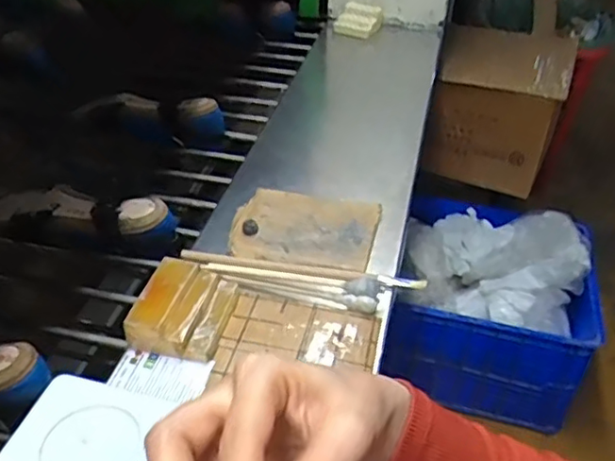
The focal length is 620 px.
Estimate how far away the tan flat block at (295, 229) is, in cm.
74.5
